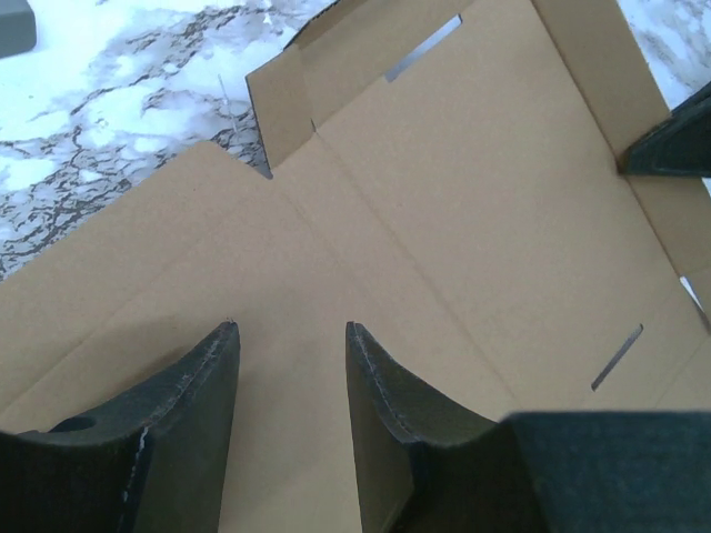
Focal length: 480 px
Operator: Find the distance between the surface at (253,400) and the camera. (Unit: cm)
Robot: 16.8 centimetres
Operator: Camera-to-surface at (101,93) range, in cm?
Robot: 17.9 centimetres
Operator: How long would a straight line from the surface at (568,22) to the surface at (607,231) be, in cm?
Robot: 10.9 centimetres
Operator: The surface at (351,453) and the surface at (568,22): which of them is farther from the lens?
Robot: the surface at (568,22)
Operator: The surface at (607,231) vs the surface at (393,184): how much deeper into the scene is the first, in cm?
Robot: 5.6 centimetres
Operator: what is distance of the surface at (134,500) to the camera
(Unit: cm)
Robot: 5.6 centimetres
